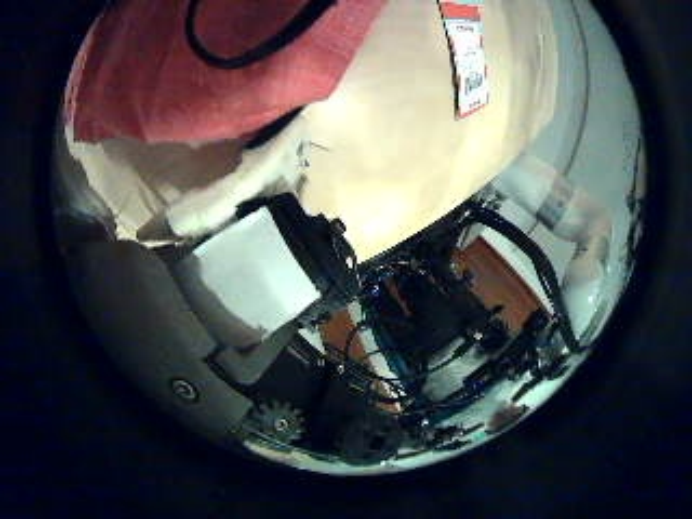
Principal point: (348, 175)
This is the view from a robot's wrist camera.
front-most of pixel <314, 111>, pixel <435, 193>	Pixel <314, 111>.
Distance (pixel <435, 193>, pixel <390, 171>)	5.7 cm.
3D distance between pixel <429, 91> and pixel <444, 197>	9.3 cm.
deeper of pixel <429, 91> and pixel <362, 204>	Pixel <362, 204>.
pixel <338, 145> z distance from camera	6.9 cm.
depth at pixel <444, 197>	12.8 cm.
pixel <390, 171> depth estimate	8.8 cm.
